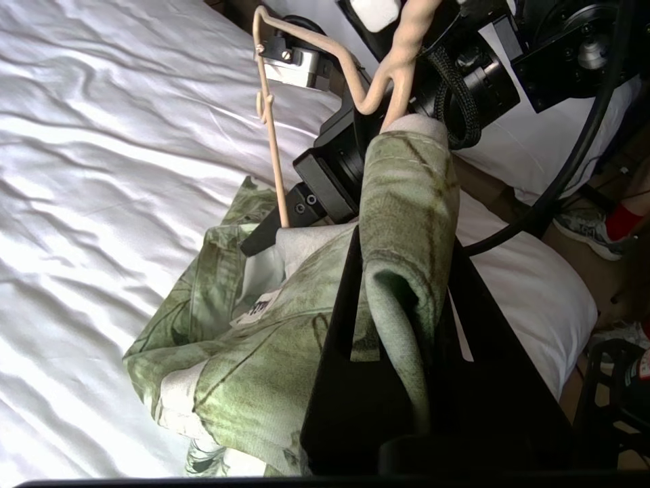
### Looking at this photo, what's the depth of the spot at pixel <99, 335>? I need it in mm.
Approx. 445 mm

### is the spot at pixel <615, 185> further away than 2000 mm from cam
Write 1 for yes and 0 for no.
0

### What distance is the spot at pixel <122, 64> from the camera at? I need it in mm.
Approx. 653 mm

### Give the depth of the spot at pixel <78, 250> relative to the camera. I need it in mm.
Approx. 485 mm

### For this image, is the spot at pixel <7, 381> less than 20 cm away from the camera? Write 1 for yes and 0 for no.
0

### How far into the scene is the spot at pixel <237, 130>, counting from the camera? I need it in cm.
Approx. 63.6 cm

